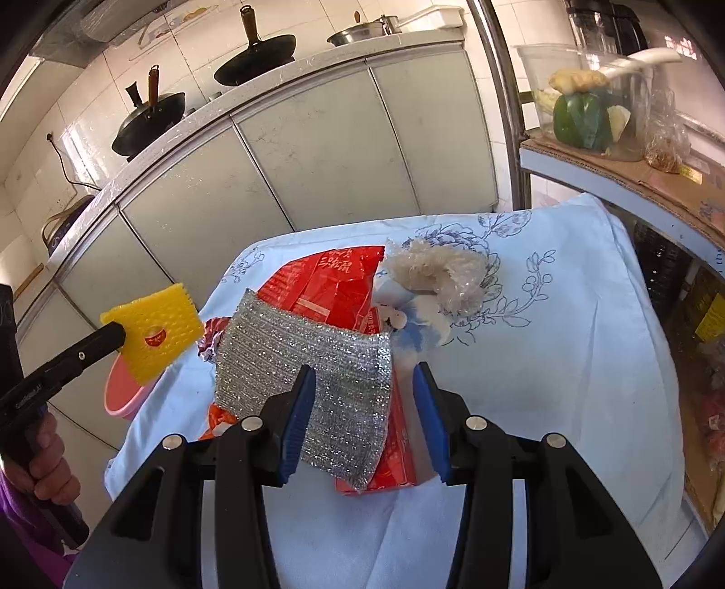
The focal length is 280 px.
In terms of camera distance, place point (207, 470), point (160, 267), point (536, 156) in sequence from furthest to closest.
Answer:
point (160, 267)
point (536, 156)
point (207, 470)

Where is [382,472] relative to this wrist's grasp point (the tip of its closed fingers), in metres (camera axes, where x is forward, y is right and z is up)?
(0.001, 0.009, -0.058)

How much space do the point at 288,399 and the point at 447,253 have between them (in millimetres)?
170

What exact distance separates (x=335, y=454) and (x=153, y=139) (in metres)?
1.046

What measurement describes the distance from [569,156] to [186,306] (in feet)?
1.545

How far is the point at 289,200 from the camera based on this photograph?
0.722 metres

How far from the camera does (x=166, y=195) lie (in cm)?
56.4

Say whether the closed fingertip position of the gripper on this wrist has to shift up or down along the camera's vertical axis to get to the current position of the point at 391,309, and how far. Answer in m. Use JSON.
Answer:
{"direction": "up", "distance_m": 0.028}

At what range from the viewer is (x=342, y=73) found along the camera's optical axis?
1.856ft

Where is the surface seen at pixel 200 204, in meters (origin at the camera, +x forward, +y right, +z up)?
(0.620, -0.436, 0.252)

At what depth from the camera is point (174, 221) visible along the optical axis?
60.9 centimetres

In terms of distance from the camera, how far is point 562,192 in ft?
2.257

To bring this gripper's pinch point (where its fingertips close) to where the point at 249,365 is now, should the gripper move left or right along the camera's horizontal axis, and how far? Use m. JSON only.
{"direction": "left", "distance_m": 0.073}

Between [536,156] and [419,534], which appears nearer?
[419,534]

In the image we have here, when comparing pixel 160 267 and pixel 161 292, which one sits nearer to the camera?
pixel 161 292

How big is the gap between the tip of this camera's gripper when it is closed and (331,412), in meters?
0.030

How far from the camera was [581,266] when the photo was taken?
18.4 cm

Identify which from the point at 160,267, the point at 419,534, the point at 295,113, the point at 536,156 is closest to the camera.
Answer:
the point at 419,534

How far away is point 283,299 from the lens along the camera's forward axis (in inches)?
7.00

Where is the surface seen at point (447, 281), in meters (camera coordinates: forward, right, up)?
(0.202, 0.063, 0.014)

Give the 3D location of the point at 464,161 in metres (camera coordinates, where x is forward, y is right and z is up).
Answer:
(0.861, 0.357, 0.490)

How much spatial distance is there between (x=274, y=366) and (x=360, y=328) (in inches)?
2.18

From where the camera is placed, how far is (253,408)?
156mm

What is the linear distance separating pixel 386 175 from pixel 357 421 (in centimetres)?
79.5

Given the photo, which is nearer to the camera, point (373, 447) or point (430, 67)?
point (373, 447)

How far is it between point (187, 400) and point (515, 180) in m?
0.575

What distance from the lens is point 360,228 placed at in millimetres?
332
